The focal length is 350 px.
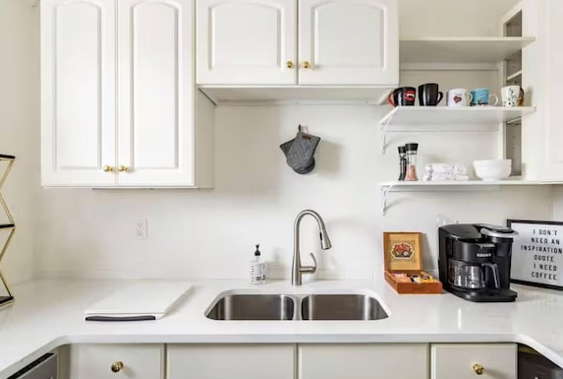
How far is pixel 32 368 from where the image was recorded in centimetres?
107

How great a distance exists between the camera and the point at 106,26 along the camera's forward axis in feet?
5.17

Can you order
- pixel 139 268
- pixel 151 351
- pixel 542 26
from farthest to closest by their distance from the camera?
pixel 139 268, pixel 542 26, pixel 151 351

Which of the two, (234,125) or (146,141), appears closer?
(146,141)

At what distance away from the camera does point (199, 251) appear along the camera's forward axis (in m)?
1.91

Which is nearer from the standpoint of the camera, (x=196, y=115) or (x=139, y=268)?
(x=196, y=115)

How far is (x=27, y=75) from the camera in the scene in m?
1.89

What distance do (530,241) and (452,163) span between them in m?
0.55

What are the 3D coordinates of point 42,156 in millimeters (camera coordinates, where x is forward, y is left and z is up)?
(1580, 1052, 147)

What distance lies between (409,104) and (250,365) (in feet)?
4.25

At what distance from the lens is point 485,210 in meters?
1.84

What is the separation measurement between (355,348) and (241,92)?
1225 mm

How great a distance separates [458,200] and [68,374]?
1897mm

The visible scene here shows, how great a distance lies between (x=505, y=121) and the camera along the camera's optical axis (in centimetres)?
178

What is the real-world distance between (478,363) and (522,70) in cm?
137

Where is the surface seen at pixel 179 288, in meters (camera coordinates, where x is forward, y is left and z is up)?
(1.67, 0.49, -0.47)

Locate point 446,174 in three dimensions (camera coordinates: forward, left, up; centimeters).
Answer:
(164, -79, 7)

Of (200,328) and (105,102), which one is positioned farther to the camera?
(105,102)

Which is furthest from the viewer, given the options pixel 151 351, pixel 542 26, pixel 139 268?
pixel 139 268

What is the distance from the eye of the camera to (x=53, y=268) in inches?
76.6

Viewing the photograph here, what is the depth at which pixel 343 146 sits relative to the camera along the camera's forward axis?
188 cm

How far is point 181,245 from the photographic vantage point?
6.28 ft

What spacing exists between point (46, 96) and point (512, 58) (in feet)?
7.43
